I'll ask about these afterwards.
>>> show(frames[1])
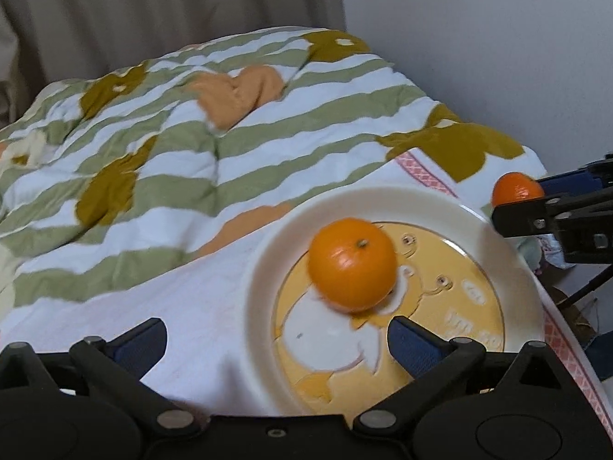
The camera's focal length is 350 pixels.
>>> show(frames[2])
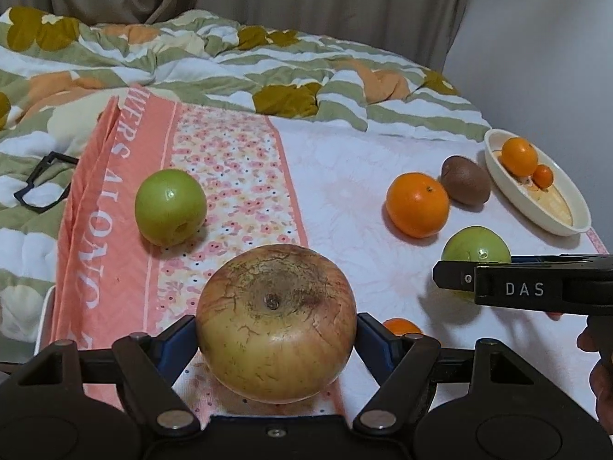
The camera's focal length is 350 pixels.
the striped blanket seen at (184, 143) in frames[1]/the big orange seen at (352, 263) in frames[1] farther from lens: The striped blanket.
